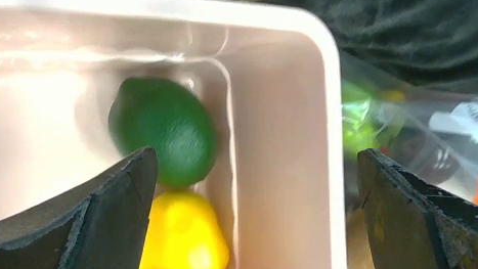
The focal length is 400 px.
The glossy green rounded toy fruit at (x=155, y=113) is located 13.2 cm from the end effector's fingertips.
